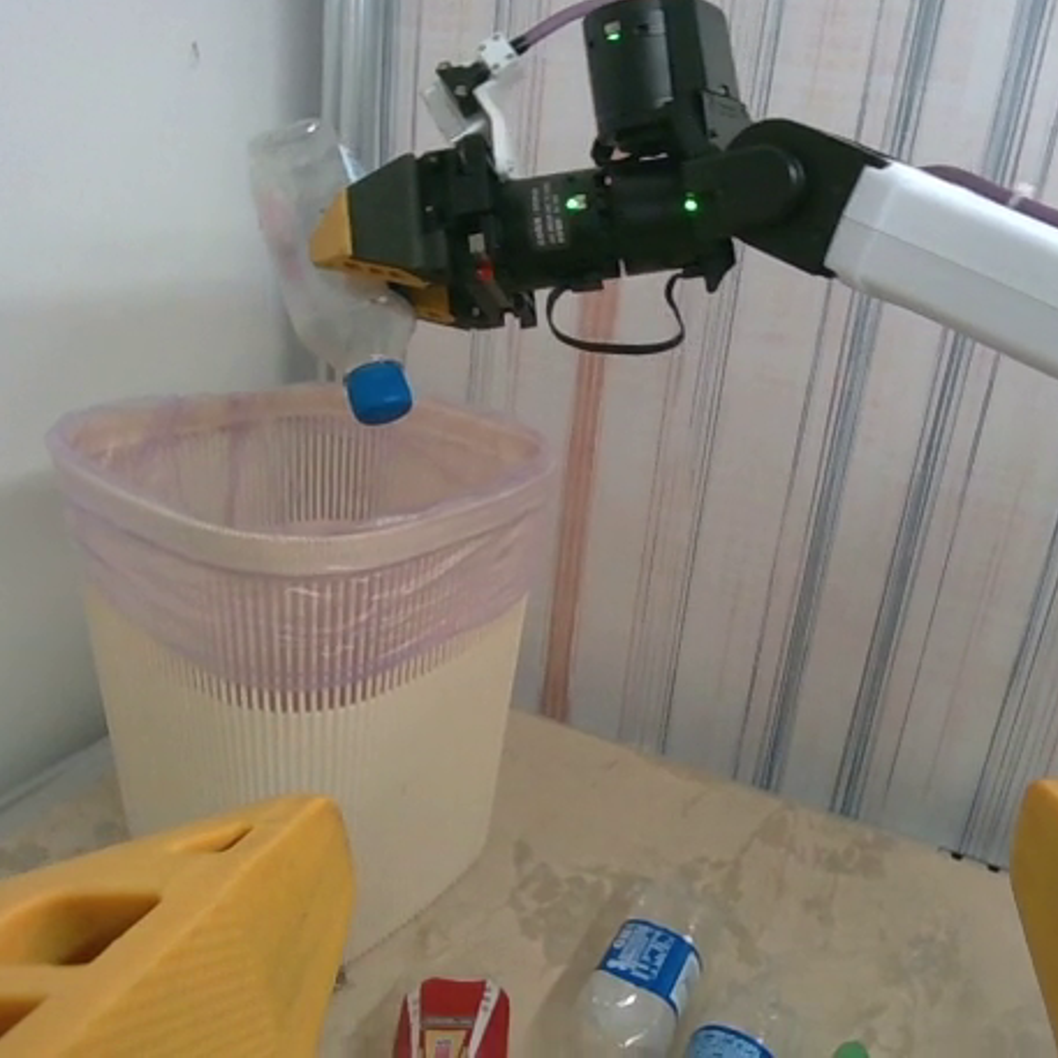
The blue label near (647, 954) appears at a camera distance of 52.4 centimetres.
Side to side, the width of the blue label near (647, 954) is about 5.1 centimetres.
